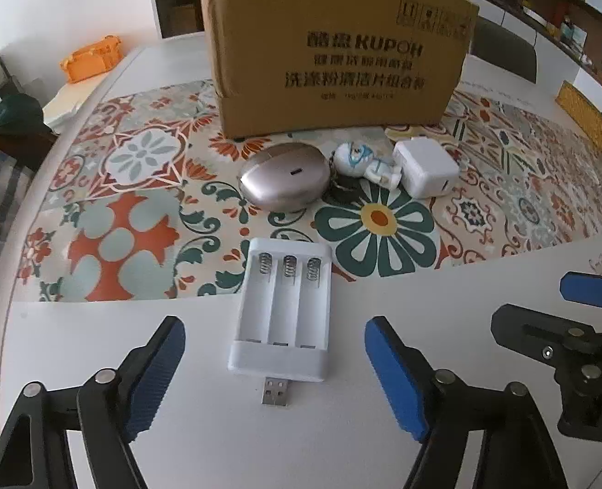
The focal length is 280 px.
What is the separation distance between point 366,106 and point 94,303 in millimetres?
264

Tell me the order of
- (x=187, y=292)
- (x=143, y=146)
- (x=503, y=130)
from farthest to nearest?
1. (x=503, y=130)
2. (x=143, y=146)
3. (x=187, y=292)

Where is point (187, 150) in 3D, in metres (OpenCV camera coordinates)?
(-0.097, -0.082, 0.221)

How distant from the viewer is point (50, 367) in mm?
112

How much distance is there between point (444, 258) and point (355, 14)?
7.26 inches

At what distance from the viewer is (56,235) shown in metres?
0.164

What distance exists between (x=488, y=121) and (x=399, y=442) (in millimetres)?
403

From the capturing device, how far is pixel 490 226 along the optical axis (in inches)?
7.91

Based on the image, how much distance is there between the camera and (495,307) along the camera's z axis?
0.161 m

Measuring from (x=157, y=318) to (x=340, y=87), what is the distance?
21.6 centimetres

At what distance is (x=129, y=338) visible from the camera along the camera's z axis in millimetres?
133

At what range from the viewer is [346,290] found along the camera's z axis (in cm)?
16.2

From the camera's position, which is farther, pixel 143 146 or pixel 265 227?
pixel 143 146

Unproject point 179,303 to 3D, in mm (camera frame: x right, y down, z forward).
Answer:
(-69, 34, 149)

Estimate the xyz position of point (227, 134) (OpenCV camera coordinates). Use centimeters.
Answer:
(-6.0, -9.2, 21.8)

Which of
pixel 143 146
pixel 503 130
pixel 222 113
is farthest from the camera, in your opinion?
pixel 503 130

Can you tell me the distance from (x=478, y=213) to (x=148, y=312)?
25.7 centimetres

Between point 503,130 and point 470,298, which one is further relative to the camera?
point 503,130

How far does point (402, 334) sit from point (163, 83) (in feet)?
1.286

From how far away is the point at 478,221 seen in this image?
7.92 inches

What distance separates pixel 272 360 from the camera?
0.123 meters

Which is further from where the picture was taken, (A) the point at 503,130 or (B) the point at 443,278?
(A) the point at 503,130

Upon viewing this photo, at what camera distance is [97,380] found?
5.8 cm
